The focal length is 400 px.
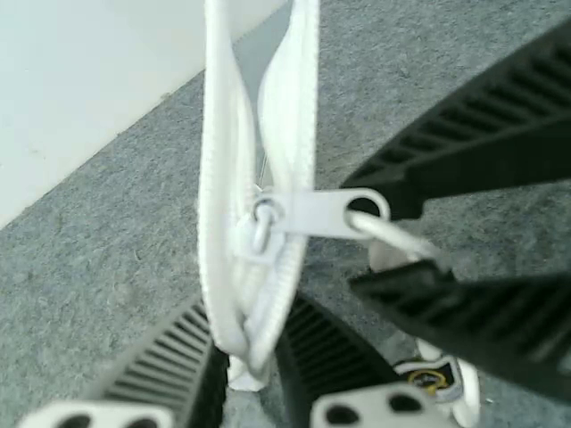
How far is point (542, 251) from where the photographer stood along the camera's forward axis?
0.21 metres

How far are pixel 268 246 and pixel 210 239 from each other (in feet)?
0.05

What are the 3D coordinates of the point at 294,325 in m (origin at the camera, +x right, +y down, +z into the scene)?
(0.002, 0.028, 0.106)

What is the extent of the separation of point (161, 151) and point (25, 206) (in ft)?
0.53

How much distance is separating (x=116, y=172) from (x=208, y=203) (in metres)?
0.30

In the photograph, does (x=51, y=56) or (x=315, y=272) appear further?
(x=51, y=56)

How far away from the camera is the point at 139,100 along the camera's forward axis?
1.402 ft

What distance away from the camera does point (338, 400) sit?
7.4 centimetres

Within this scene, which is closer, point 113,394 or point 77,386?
point 113,394

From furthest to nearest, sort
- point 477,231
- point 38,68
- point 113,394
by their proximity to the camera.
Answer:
point 38,68 > point 477,231 > point 113,394

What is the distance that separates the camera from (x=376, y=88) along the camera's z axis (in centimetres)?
31.1

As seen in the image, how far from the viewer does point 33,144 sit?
1.266ft

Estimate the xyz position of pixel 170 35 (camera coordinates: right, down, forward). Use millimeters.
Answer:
(-119, -192, 418)

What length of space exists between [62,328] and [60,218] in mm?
107

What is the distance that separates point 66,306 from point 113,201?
0.303 feet

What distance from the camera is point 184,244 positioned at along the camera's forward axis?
0.30 m

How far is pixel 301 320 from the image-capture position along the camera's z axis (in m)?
0.11

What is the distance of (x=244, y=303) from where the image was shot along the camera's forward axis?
10.3cm

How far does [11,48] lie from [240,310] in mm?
361

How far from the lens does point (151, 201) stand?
329mm

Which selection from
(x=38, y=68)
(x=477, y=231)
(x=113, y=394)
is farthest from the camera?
(x=38, y=68)

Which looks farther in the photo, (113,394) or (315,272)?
(315,272)

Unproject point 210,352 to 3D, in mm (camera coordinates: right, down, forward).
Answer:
(-18, 32, 96)
